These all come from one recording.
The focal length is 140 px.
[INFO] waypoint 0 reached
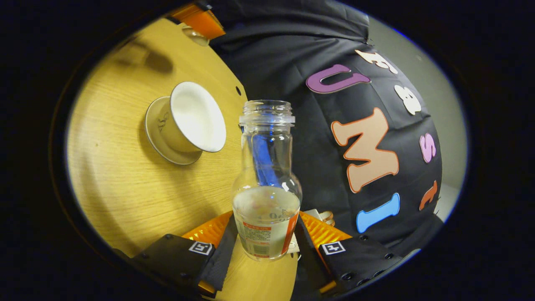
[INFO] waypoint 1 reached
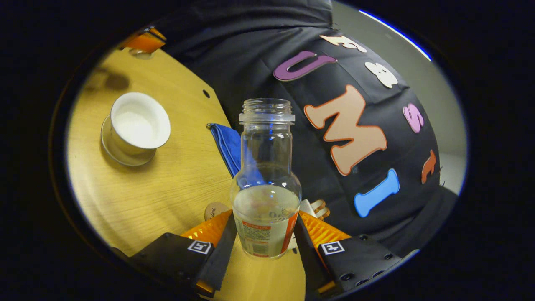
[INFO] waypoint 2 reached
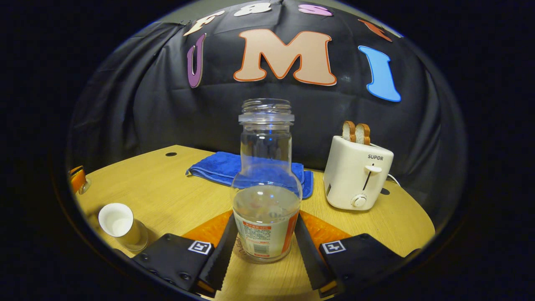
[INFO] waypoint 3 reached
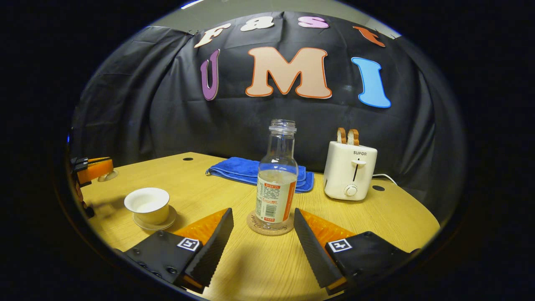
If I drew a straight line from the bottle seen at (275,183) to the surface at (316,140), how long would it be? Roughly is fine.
around 16 inches
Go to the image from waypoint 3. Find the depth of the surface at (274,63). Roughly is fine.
around 18 inches
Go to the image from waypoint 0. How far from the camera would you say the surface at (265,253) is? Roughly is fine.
around 4 inches
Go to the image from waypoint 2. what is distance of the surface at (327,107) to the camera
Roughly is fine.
around 15 inches
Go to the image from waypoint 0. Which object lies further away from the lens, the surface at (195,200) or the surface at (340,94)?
the surface at (340,94)
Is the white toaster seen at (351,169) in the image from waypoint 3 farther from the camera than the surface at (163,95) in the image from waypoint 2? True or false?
false
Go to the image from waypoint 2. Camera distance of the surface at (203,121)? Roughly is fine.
around 21 inches
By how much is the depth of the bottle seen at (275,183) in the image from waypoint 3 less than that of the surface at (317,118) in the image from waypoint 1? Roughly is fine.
14 inches
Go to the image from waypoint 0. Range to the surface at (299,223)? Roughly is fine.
around 4 inches
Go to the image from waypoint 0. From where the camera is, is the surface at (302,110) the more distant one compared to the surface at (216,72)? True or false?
true
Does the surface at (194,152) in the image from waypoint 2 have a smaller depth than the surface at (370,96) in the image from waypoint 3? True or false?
false
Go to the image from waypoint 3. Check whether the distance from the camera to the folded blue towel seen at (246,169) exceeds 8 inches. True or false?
true
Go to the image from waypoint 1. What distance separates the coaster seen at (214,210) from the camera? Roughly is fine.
around 9 inches
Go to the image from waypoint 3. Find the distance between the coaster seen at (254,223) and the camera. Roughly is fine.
around 8 inches
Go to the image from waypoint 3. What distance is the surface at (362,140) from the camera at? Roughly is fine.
around 17 inches
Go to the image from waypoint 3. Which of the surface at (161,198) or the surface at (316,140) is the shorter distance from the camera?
the surface at (161,198)
